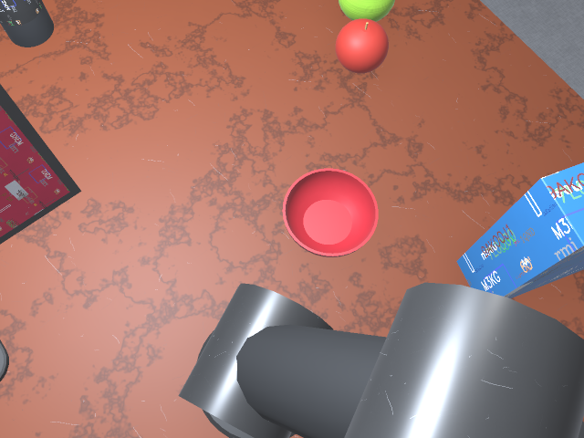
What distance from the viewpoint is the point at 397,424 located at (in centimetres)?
23.4

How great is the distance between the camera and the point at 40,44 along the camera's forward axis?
2.296ft

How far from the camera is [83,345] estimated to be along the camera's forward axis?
1.813 ft

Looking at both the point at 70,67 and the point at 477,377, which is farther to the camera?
the point at 70,67

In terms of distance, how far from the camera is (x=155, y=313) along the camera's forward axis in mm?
568

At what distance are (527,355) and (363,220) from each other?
1.227 ft

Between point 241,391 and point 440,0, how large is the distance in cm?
60.5

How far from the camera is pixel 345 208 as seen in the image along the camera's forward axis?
2.029 feet

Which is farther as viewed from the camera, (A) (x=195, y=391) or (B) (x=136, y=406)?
(B) (x=136, y=406)

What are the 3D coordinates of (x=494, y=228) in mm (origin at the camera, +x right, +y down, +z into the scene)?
(187, 9, 504)

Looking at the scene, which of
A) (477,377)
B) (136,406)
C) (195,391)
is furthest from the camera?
(136,406)

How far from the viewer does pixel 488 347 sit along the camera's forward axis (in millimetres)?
236

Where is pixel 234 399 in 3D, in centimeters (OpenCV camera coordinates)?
(-4.3, 13.5, 40.1)

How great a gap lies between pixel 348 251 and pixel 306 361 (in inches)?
9.47

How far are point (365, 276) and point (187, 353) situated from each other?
0.207 metres

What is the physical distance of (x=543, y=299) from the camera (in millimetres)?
589

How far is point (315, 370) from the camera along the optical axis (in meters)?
0.323
